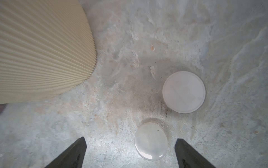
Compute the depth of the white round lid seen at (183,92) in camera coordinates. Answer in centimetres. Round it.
16 centimetres or so.
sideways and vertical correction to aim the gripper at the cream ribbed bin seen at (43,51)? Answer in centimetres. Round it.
Adjust 10 centimetres left and 8 centimetres up.
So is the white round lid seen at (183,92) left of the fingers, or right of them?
From what I can see, right.
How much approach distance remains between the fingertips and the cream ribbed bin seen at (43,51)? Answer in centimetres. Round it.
The cream ribbed bin seen at (43,51) is 5 centimetres ahead.
